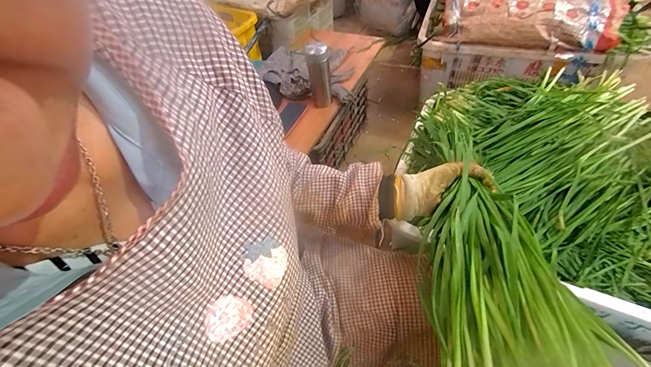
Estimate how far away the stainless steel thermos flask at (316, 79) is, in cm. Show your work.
Opposite edges: (314, 41), (325, 107)
Real size ≈ 21.2 cm
Apparent size = √((325 - 314)² + (107 - 41)²) = 67 px
Focal length ≈ 290 px
Depth = focal length · real size / apparent size = 290 · 21.2 / 67 = 91.8 cm
